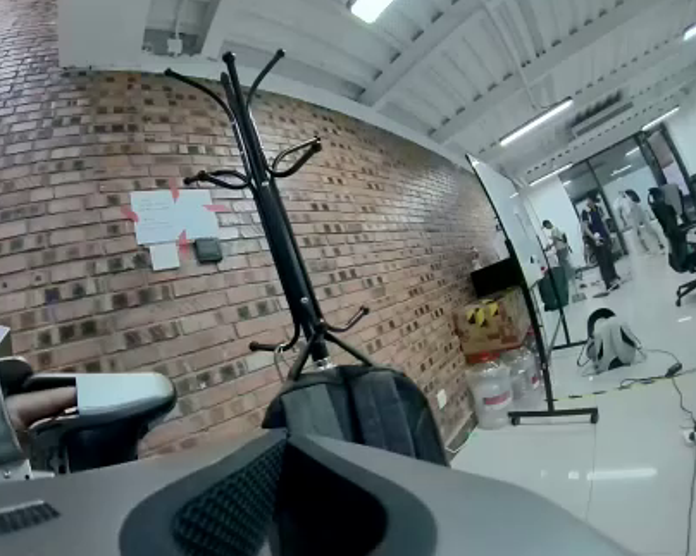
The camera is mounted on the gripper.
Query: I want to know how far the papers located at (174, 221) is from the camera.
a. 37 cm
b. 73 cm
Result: b
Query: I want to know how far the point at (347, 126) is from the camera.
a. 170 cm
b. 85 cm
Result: a
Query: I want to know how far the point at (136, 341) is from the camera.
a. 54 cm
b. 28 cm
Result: a
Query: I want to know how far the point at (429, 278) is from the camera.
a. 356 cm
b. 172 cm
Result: b
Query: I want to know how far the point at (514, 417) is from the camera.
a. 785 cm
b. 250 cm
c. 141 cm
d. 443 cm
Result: c
